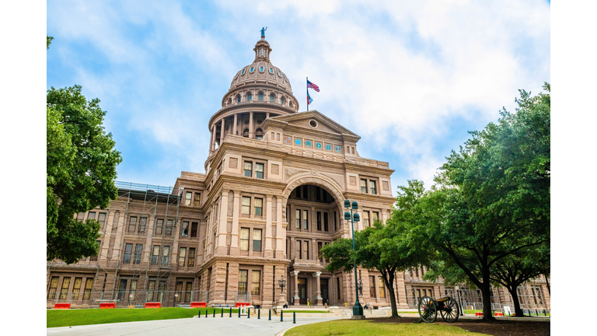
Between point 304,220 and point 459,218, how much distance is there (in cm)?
3037

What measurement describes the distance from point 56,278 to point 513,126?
50.0 m

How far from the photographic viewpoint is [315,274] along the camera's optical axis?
43.2 meters

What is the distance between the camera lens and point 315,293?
43.6m

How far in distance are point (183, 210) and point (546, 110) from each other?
46.1 metres

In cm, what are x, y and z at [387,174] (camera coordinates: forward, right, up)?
(5019, 1213, -90)

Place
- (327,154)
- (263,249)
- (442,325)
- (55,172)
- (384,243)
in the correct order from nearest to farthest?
(55,172) < (442,325) < (384,243) < (263,249) < (327,154)

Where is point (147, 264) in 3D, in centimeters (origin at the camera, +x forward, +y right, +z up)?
(4741, -1946, -1246)

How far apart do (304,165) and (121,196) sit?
2518cm

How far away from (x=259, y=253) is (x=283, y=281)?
3.97 meters

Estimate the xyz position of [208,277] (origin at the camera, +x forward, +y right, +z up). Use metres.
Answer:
(40.56, -9.89, -12.03)

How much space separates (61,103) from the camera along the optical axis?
1917 centimetres

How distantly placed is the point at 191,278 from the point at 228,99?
36935 mm

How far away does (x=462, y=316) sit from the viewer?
26.8 meters

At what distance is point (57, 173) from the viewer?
14.5 meters

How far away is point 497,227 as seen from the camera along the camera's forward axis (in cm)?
1772

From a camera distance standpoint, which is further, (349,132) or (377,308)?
(349,132)

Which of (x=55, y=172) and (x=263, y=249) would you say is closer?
(x=55, y=172)

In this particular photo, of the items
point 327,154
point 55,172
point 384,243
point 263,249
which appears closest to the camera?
point 55,172

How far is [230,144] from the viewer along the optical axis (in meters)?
42.0

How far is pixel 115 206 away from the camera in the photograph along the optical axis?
160ft

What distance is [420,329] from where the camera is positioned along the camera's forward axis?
48.5 feet

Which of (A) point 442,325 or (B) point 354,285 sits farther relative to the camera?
(B) point 354,285
